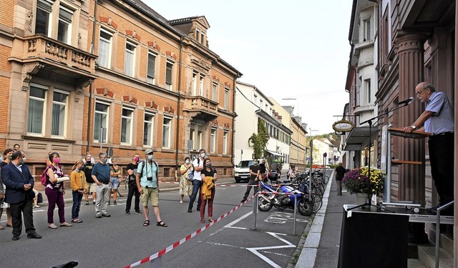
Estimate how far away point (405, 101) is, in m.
5.383
